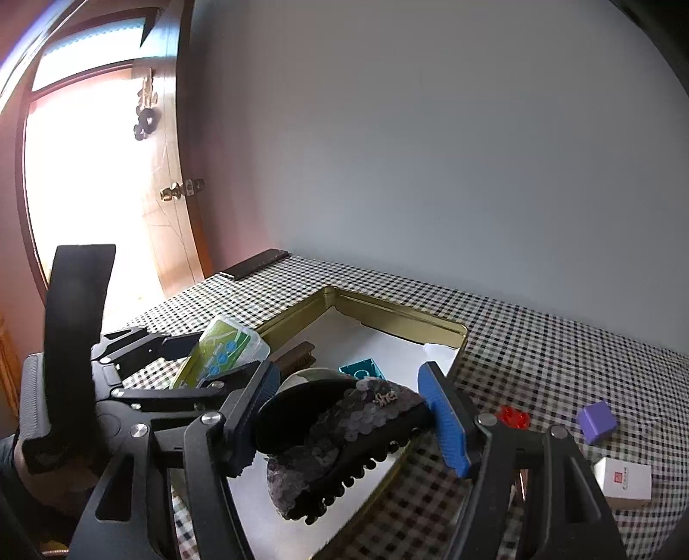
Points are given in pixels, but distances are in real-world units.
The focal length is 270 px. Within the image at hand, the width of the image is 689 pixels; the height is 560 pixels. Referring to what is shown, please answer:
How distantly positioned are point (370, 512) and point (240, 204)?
0.797 metres

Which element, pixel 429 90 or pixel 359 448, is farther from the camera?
pixel 429 90

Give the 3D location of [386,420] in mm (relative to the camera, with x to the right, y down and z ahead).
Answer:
(14, 43, 83)

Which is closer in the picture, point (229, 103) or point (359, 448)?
point (359, 448)

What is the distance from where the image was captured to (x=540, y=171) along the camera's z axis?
0.269 m

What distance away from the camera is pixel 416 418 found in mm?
86

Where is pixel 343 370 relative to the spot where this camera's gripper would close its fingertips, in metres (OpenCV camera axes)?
(-0.004, 0.027, 0.090)

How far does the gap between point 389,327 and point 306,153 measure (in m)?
0.414

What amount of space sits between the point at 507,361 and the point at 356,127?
1.470 feet

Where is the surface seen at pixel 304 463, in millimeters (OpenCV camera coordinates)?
(-14, 56, 75)

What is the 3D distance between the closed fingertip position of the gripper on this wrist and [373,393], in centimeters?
4.1

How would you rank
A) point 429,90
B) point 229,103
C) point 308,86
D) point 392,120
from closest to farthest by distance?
point 429,90
point 392,120
point 308,86
point 229,103

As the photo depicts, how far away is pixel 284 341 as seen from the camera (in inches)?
12.17

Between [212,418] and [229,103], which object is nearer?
[212,418]

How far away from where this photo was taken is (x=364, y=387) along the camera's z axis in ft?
0.296

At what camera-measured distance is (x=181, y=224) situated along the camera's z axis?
764 millimetres

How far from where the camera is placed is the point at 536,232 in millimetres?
311

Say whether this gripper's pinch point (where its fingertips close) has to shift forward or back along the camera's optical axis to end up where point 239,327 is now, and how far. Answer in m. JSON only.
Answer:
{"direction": "forward", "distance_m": 0.049}

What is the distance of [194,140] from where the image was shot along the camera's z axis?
0.696m

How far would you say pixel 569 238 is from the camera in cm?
27.9

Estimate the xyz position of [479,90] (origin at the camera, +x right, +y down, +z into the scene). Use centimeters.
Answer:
(19.5, -30.3, 26.3)

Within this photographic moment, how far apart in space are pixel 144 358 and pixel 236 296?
1.024ft

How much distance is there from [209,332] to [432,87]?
44.5 cm

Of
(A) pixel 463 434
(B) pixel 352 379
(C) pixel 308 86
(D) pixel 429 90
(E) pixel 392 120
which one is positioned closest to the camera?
(A) pixel 463 434

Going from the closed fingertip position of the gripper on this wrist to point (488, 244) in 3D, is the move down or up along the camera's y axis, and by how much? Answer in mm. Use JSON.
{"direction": "up", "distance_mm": 118}

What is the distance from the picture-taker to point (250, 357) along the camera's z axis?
166 mm

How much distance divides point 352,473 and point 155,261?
150.5 cm
